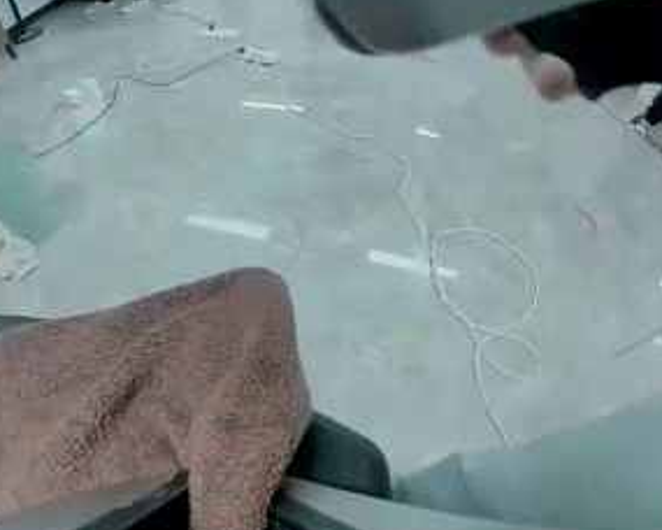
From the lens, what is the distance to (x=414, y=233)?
4.089 ft

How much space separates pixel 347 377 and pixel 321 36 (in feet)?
6.966

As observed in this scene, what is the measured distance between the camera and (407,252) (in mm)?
1192

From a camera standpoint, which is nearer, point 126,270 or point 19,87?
point 126,270

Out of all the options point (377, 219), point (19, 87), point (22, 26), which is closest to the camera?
point (377, 219)

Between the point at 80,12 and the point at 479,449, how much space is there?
3.848 metres

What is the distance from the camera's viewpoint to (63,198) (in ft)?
3.432

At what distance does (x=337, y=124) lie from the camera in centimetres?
154.0

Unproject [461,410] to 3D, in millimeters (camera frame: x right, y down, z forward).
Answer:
(363, 374, 925)

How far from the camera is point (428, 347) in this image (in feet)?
3.314

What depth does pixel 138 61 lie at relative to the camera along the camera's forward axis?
168.4cm

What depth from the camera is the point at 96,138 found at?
1.259 meters

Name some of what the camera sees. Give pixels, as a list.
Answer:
- cloth [140,387]

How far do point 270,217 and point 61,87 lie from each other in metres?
1.537

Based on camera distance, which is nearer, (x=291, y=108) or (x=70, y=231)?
(x=70, y=231)

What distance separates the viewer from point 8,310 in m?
0.765

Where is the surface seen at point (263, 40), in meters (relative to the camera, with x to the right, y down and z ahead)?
(-0.327, -1.374, 1.970)

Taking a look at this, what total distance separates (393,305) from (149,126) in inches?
48.18
